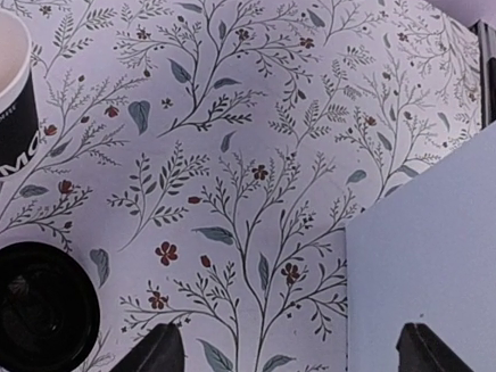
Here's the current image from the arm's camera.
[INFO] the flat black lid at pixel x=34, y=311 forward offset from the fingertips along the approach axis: 76 millimeters
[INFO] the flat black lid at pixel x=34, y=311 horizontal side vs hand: Left
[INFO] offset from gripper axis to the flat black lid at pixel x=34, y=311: 172 millimeters left and 100 millimeters down
